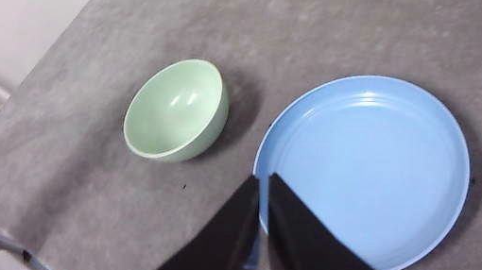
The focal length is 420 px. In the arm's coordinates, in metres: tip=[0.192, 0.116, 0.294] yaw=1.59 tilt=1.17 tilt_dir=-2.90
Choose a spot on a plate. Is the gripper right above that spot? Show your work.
Plate: at (362, 168)
Spot straight below the gripper: below the image
Error right in the image ≈ -0.025 m
Error up in the image ≈ 0.157 m
Image right, in the arm's axes = (cos(yaw), sin(yaw)) = (cos(1.59), sin(1.59)) = (-0.019, 1.000)
Image up, in the arm's axes = (-sin(yaw), cos(yaw)) = (-1.000, -0.019)
Move = error right · image right + error up · image up = -0.025 · (-0.019, 1.000) + 0.157 · (-1.000, -0.019) = (-0.157, -0.028) m
Target = tip + move = (0.192, 0.116) + (-0.157, -0.028) = (0.035, 0.088) m
Distance to move = √((-0.157)² + (-0.028)²) = 0.159 m
Lined up (within 0.02 m)? 0.159 ≥ 0.02, so no
